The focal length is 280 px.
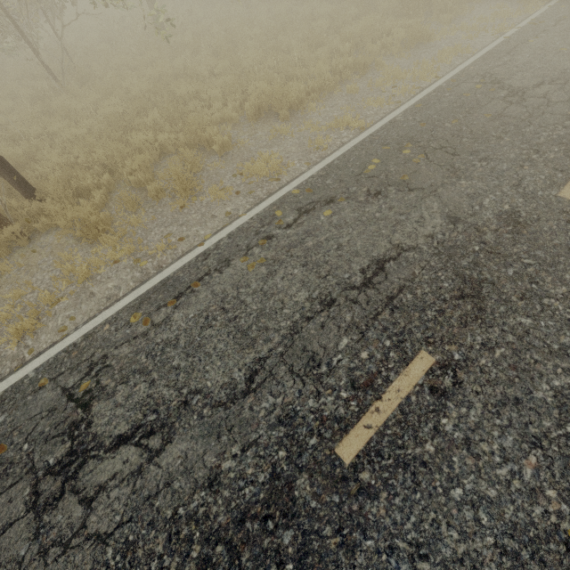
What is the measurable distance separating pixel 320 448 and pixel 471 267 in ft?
9.93

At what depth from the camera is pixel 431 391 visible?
3.07 meters

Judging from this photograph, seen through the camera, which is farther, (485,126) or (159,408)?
(485,126)

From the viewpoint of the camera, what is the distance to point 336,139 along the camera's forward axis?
6402mm

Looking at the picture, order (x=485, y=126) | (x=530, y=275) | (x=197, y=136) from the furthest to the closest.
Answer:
(x=197, y=136) > (x=485, y=126) > (x=530, y=275)

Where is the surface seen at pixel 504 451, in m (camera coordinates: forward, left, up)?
(2.71, -2.09, -1.59)

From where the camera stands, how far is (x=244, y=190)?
5855 mm

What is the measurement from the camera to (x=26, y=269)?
5.37 m

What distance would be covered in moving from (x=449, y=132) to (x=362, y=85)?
331 centimetres

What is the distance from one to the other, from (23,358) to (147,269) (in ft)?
7.03

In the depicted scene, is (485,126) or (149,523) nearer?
(149,523)

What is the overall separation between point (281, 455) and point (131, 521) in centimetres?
157

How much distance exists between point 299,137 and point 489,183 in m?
4.03

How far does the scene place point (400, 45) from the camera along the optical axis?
8.49m

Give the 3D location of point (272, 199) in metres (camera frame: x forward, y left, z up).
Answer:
(5.33, 0.22, 1.59)

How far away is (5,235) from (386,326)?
6961 mm

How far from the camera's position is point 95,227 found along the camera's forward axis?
5316mm

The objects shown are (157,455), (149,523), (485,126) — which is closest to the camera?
(149,523)

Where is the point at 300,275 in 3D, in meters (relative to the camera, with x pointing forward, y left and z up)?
(4.18, -0.23, 0.14)

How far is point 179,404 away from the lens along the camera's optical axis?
3.35 meters

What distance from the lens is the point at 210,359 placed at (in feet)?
11.9

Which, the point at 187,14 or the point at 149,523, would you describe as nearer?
the point at 149,523

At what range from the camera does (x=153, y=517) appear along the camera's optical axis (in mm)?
2766
